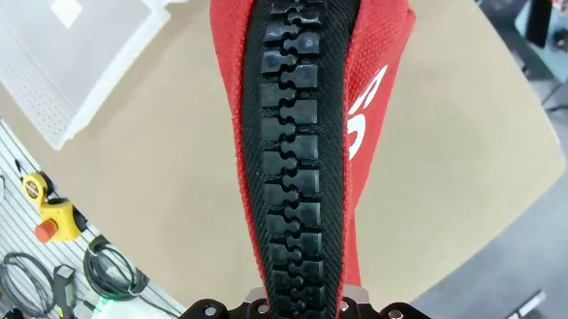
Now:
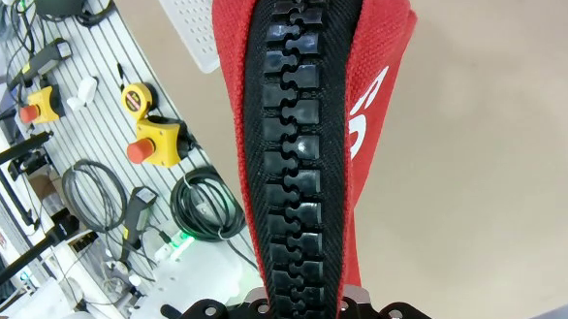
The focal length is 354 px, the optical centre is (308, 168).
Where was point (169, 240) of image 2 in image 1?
[93, 308]
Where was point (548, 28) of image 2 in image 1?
hidden
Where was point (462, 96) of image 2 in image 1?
hidden
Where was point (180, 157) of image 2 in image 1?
[80, 230]
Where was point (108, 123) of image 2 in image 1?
[20, 215]
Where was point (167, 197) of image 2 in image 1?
[82, 269]
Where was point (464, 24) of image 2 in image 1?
hidden
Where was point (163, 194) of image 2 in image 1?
[78, 267]
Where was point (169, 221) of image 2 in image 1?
[90, 291]
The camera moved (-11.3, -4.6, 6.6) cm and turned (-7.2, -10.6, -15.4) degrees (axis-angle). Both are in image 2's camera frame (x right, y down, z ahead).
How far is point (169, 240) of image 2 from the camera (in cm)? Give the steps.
Same point in image 1: (93, 308)
Lens distortion: too large to triangulate
Depth: about 66.0 cm
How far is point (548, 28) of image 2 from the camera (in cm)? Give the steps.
Same point in image 1: hidden, so can't triangulate
Depth: about 27.9 cm
